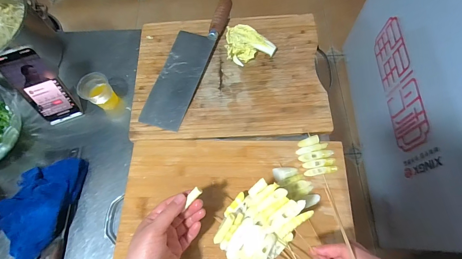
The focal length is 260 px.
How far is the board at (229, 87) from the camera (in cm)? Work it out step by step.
Edge pixels: (132, 103), (327, 95)
True size ≈ 41.6 cm
Size in pixels = √((327 − 132)² + (103 − 95)²) = 195 px
Distance from the camera = focal length × true size / size in pixels = 260 × 41.6 / 195 = 55.5 cm
